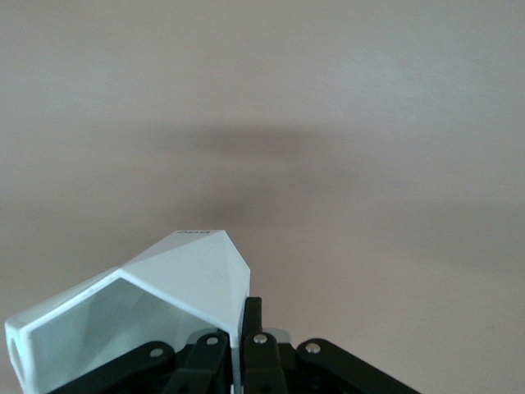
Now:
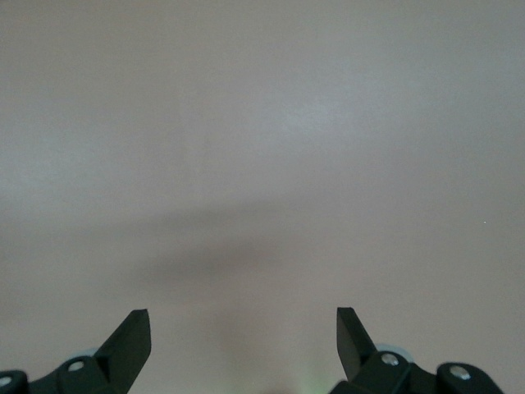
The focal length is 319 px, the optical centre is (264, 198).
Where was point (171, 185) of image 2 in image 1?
[183, 186]
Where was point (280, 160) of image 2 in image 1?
[364, 187]
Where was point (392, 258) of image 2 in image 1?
[508, 380]
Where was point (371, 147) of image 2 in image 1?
out of view
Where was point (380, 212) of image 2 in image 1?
[512, 309]
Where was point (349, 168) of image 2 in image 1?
[481, 228]
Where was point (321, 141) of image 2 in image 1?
[445, 171]
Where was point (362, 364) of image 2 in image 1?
on the gripper
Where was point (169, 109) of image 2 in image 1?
[197, 65]
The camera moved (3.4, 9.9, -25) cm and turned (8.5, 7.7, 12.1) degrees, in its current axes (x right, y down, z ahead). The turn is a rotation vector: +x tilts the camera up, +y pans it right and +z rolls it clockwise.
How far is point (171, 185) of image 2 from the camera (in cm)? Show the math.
In image 1: (183, 186)
Lens distortion: small
Corrected for the turn = (183, 186) rotated by (-8.5, -7.7, -12.1) degrees = (139, 257)
Disparity in y = 257 - 185 = 72 px
Pixels from centre = 257 - 198 = 59 px
Depth = (focal length · move down - pixels from centre · move ahead) / disparity = (319 · 9.9 - 59 · (-25)) / 72 = (3158.1 - (-1475)) / 72 = 4633.1 / 72 = 64.3 cm
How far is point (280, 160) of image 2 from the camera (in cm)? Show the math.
In image 1: (364, 187)
Lens distortion: small
Corrected for the turn = (364, 187) rotated by (-8.5, -7.7, -12.1) degrees = (319, 218)
Disparity in y = 218 - 160 = 58 px
Pixels from centre = 218 - 198 = 20 px
Depth = (focal length · move down - pixels from centre · move ahead) / disparity = (319 · 9.9 - 20 · (-25)) / 58 = (3158.1 - (-500)) / 58 = 3658.1 / 58 = 63.1 cm
